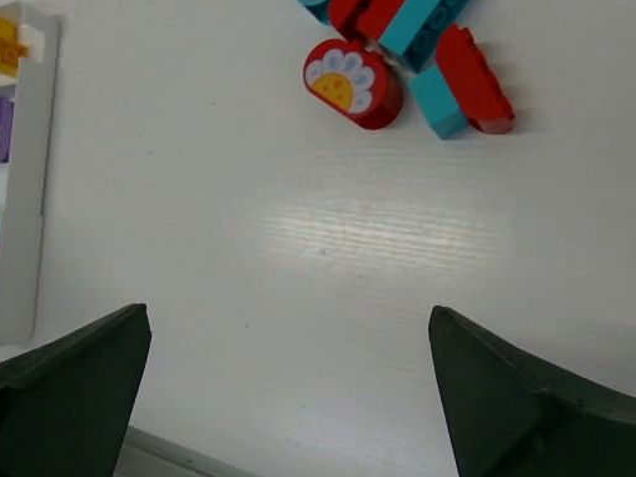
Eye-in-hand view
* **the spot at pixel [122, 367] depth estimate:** 13 centimeters.
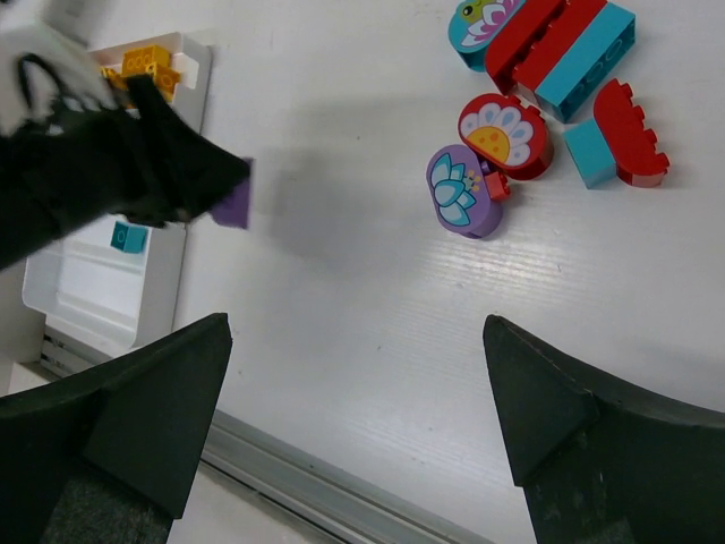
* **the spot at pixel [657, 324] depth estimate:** 26 centimeters.
